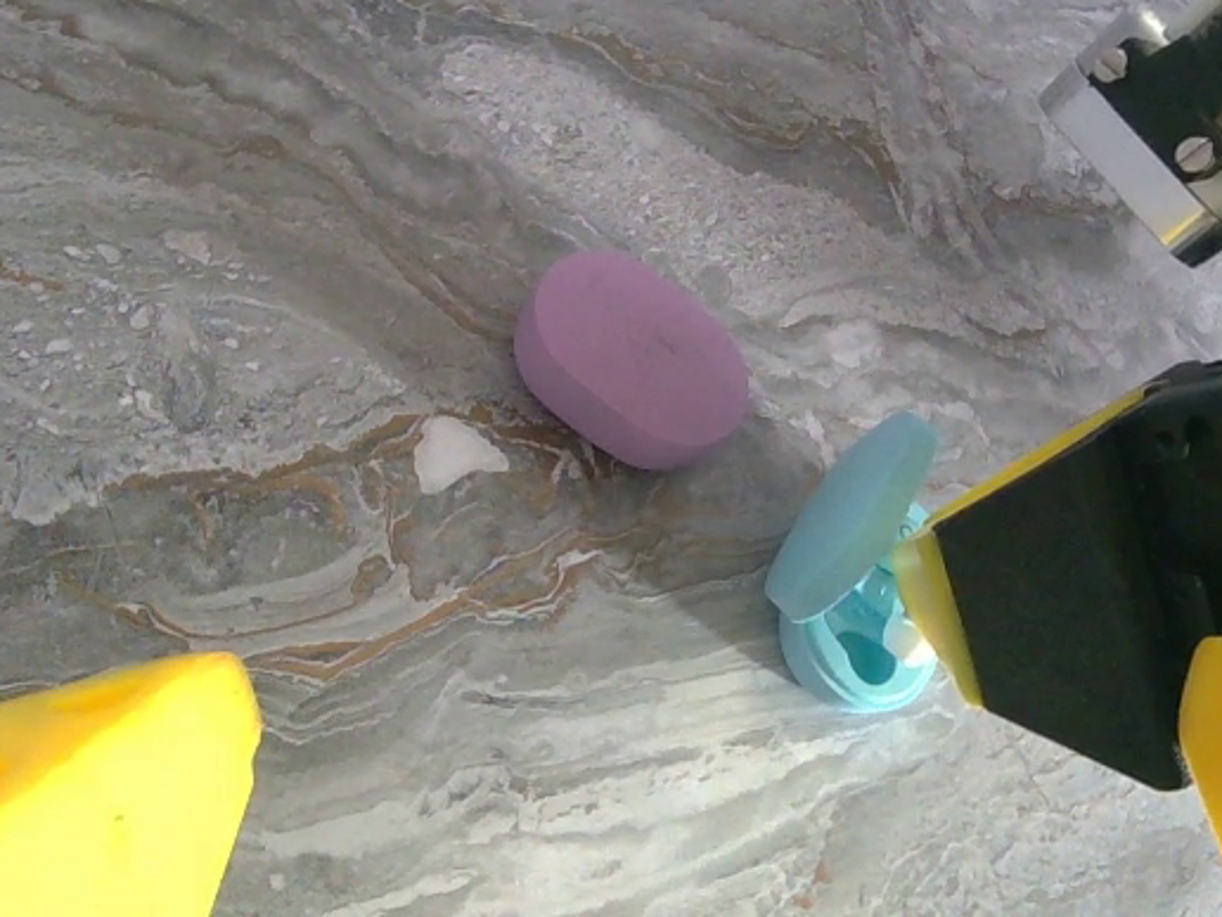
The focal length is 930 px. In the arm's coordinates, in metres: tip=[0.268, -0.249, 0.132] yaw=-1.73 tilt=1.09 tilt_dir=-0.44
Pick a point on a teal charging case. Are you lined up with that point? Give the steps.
Teal charging case: pixel (867, 655)
Spot straight below the gripper: (434, 816)
Gap right in the picture ≈ 0.093 m
Gap up in the picture ≈ 0.038 m
Picture right, in the arm's axes = (cos(yaw), sin(yaw)) = (cos(-1.73), sin(-1.73)) = (-0.159, -0.987)
Picture up, in the arm's axes = (-sin(yaw), cos(yaw)) = (0.987, -0.159)
Move = gap right × picture right + gap up × picture up = 0.093 × (-0.159, -0.987) + 0.038 × (0.987, -0.159) = (0.023, -0.098) m
Goal = tip + move = (0.268, -0.249) + (0.023, -0.098) = (0.291, -0.347) m
Distance to move = √(0.023² + (-0.098)²) = 0.101 m
Lined up (within 0.02 m)? 0.101 ≥ 0.02, so no
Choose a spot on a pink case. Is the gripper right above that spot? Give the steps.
Pink case: pixel (635, 356)
Spot straight below the gripper: (434, 816)
Gap right in the picture ≈ 0.025 m
Gap up in the picture ≈ 0.097 m
Picture right, in the arm's axes = (cos(yaw), sin(yaw)) = (cos(-1.73), sin(-1.73)) = (-0.159, -0.987)
Picture up, in the arm's axes = (-sin(yaw), cos(yaw)) = (0.987, -0.159)
Move = gap right × picture right + gap up × picture up = 0.025 × (-0.159, -0.987) + 0.097 × (0.987, -0.159) = (0.092, -0.040) m
Goal = tip + move = (0.268, -0.249) + (0.092, -0.040) = (0.360, -0.289) m
Distance to move = √(0.092² + (-0.040)²) = 0.100 m
Lined up (within 0.02 m)? 0.100 ≥ 0.02, so no
